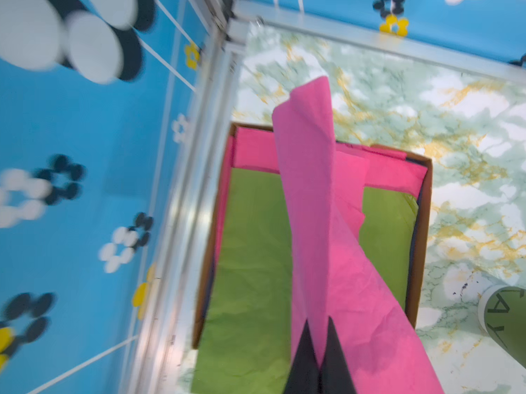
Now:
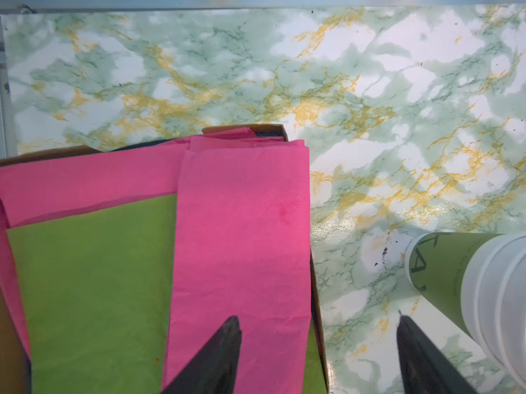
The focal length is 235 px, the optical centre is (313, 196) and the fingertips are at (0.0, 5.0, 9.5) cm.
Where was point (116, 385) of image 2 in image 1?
[266, 298]
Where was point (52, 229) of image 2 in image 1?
[256, 177]
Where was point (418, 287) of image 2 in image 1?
[492, 327]
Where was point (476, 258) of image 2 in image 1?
out of view
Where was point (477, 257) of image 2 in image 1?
out of view
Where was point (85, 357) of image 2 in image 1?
[252, 270]
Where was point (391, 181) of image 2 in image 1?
[488, 229]
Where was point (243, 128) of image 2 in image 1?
[402, 153]
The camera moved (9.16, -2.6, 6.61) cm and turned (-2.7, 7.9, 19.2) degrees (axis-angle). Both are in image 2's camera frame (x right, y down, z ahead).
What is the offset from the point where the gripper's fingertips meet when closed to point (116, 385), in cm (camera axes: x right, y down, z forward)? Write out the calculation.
In image 1: (266, 298)
Lens distortion: small
Corrected for the turn = (266, 298) rotated by (2.7, -7.9, -19.2) degrees = (268, 303)
Disparity in x = 268 - 116 = 152 px
Pixels from centre = 268 - 313 = -45 px
Depth = (focal length * move right - pixels from centre * move ahead) / disparity = (235 * 9.16 - (-45) * 6.61) / 152 = (2152.6 - (-297.45)) / 152 = 2450.05 / 152 = 16.1 cm
Right of the camera ~ -13.5 cm
Down from the camera ~ 12.2 cm
Offset = (right, down, depth) - fingertips = (-13.5, 12.2, 16.1) - (0.0, 5.0, 9.5) = (-13.5, 7.2, 6.6) cm
Would the fingertips close on that exact spot? no
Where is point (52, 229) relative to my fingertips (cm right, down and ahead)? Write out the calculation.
In image 1: (256, 177)
Lens distortion: small
Corrected for the turn = (256, 177) rotated by (2.7, -7.9, -19.2) degrees = (215, 191)
Disparity in x = 215 - 52 = 163 px
Pixels from centre = 215 - 313 = -98 px
Depth = (focal length * move right - pixels from centre * move ahead) / disparity = (235 * 9.16 - (-98) * 6.61) / 163 = (2152.6 - (-647.78)) / 163 = 2800.38 / 163 = 17.2 cm
Right of the camera ~ -19.2 cm
Down from the camera ~ 2.3 cm
Offset = (right, down, depth) - fingertips = (-19.2, 2.3, 17.2) - (0.0, 5.0, 9.5) = (-19.2, -2.7, 7.7) cm
Would the fingertips close on that exact spot? no
